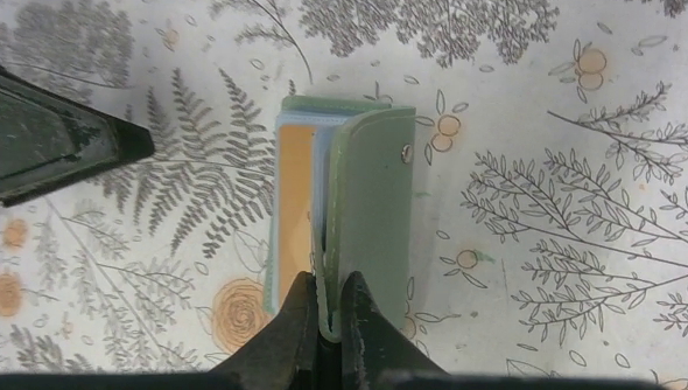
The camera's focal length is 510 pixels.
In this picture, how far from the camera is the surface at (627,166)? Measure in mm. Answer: 198 mm
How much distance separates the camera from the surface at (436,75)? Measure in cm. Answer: 22.7 cm
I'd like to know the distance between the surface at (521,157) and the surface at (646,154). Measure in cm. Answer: 4.5 cm
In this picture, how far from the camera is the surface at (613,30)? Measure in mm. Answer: 204 mm
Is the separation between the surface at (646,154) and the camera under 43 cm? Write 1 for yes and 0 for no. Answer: 1
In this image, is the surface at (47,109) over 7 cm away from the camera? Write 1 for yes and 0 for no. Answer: 1
